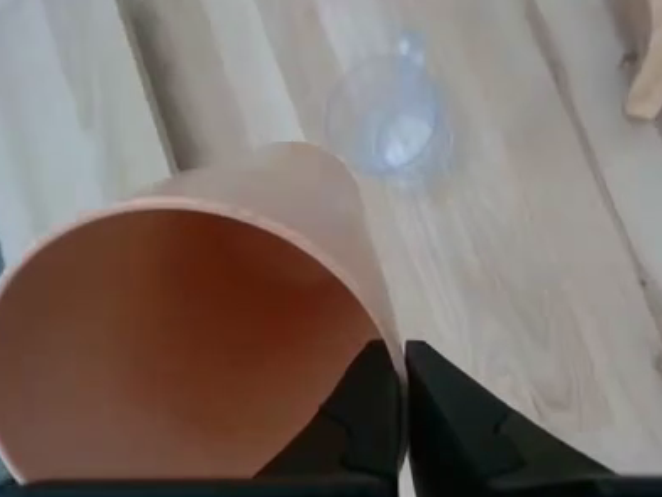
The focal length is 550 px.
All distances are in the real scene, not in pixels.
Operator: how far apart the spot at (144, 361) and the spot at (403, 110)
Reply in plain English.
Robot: 327 mm or so.
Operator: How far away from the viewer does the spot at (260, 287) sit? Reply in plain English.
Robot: It's 185 mm away.
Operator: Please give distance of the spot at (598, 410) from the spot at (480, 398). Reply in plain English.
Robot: About 337 mm.
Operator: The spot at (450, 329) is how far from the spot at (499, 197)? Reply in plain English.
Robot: Estimated: 102 mm.
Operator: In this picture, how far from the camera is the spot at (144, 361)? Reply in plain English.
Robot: I'd estimate 140 mm.
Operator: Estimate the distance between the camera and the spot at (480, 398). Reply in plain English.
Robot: Depth: 77 mm.
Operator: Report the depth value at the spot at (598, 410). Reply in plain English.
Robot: Roughly 359 mm.
